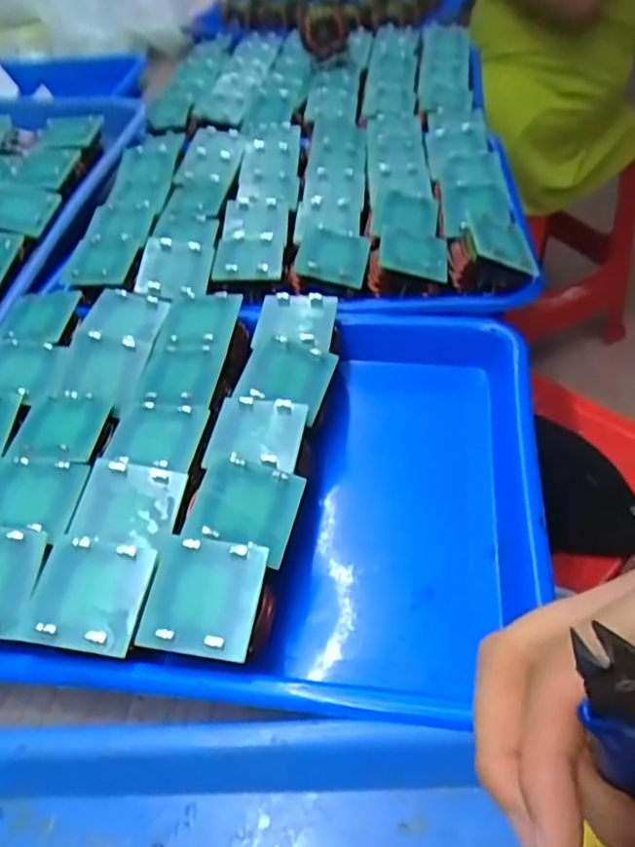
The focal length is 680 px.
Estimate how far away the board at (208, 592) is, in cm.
27.1
